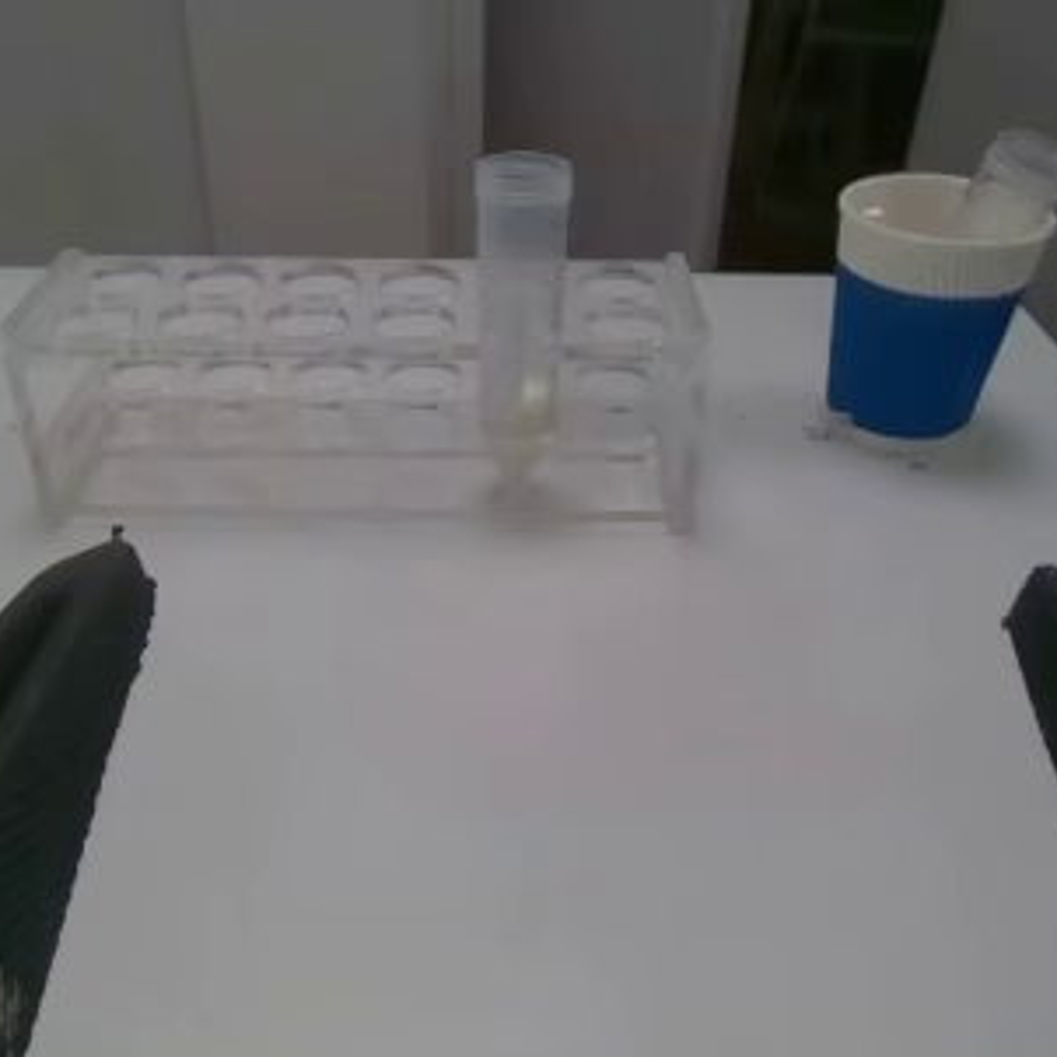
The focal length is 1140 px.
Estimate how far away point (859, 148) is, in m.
2.770
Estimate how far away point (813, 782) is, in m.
0.319
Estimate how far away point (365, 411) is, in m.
0.411
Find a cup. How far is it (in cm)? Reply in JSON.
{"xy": [939, 250], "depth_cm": 39.7}
